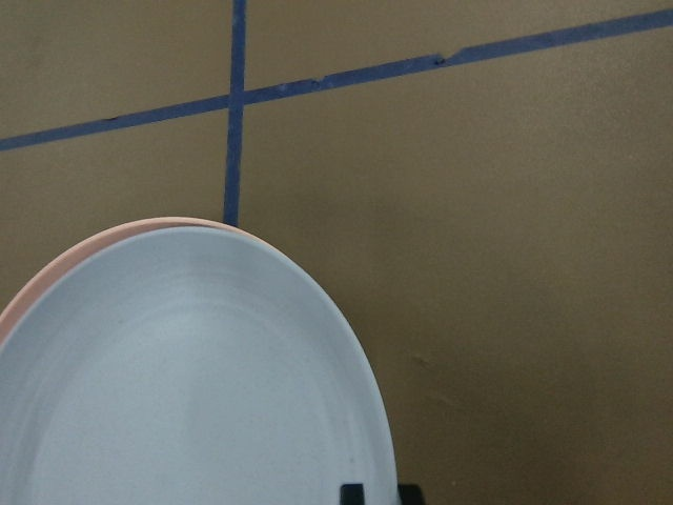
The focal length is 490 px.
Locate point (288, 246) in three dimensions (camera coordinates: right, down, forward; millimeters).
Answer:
(-27, -2, 271)

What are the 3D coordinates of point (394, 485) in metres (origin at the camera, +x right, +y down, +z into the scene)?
(0.023, 0.095, 0.197)

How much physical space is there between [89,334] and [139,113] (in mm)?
166

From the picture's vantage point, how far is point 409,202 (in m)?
0.259

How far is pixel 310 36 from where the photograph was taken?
304 mm

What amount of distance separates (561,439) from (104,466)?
206 mm

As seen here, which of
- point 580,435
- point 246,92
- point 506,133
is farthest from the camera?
point 246,92

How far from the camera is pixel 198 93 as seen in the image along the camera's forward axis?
1.042 ft

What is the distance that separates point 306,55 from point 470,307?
18.3 centimetres

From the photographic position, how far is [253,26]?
0.319m

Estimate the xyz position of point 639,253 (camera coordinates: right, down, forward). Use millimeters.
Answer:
(139, 1, 223)

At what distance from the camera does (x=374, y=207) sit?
10.37 inches

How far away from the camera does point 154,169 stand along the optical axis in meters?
0.311

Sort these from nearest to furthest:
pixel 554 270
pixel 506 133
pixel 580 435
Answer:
pixel 580 435 → pixel 554 270 → pixel 506 133

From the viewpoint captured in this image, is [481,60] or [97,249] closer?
[97,249]

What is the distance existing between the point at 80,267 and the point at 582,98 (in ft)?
0.846

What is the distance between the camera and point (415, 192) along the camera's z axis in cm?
26.0

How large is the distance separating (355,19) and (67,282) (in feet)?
0.722

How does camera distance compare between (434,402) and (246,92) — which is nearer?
(434,402)

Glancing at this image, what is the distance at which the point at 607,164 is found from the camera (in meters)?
0.236

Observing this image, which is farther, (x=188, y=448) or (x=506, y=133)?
(x=506, y=133)

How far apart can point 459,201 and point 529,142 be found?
47 mm

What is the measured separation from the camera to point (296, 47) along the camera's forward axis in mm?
305
